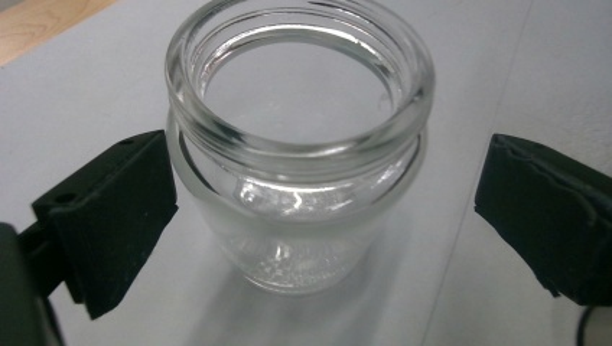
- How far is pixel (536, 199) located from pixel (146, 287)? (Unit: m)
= 0.149
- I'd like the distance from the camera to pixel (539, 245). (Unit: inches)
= 2.8
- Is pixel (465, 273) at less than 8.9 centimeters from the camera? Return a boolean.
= false
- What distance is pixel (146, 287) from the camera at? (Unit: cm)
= 13.9
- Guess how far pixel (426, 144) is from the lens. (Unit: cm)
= 18.7
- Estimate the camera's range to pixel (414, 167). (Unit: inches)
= 6.9
